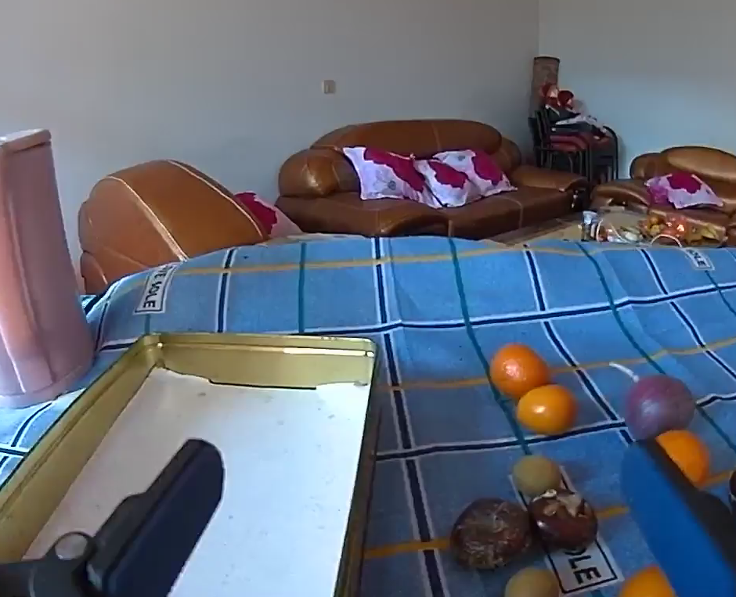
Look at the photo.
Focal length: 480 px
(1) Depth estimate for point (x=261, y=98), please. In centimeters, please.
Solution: Maybe 255.1 cm.
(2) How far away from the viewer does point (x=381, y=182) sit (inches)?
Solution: Point (x=381, y=182) sits about 98.0 in away.
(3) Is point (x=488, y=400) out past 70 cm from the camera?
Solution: No
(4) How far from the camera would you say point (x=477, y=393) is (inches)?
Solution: I'd say 14.2 in.
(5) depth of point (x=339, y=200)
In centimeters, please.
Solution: Roughly 244.2 cm.
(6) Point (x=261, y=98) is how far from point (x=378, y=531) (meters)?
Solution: approx 2.717 m
